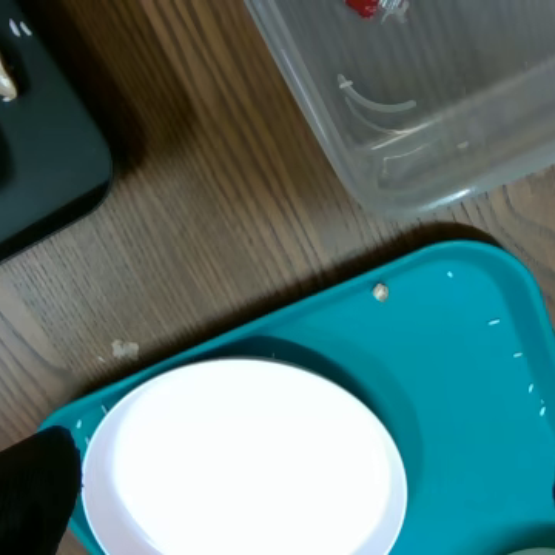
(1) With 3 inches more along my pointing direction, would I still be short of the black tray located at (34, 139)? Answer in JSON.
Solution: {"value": true}
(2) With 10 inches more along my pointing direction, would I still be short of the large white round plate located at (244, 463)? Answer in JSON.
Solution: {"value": false}
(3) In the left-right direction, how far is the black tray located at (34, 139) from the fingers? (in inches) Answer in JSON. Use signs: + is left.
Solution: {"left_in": 5.4}
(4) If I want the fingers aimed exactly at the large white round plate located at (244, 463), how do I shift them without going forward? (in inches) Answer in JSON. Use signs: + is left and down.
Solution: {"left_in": 1.8, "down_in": 6.2}
